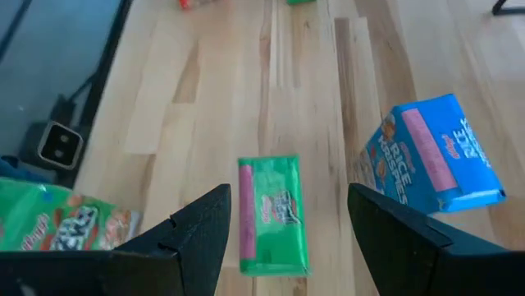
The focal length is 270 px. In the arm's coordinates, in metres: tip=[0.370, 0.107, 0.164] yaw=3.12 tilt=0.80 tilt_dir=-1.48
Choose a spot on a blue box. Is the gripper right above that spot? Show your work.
Blue box: pixel (423, 164)
Going straight down, the gripper lands at: (296, 215)
Gap right in the picture ≈ 0.078 m
Gap up in the picture ≈ 0.029 m
Picture right, in the arm's axes = (cos(yaw), sin(yaw)) = (cos(3.12), sin(3.12)) = (-1.000, 0.022)
Picture up, in the arm's axes = (-sin(yaw), cos(yaw)) = (-0.022, -1.000)
Move = gap right * picture right + gap up * picture up = 0.078 * (-1.000, 0.022) + 0.029 * (-0.022, -1.000) = (-0.079, -0.027) m
Target = tip + move = (0.370, 0.107) + (-0.079, -0.027) = (0.291, 0.080) m
Length of the move = sqrt((-0.079)^2 + (-0.027)^2) = 0.083 m
Lined up (within 0.02 m)? 0.083 >= 0.02, so no
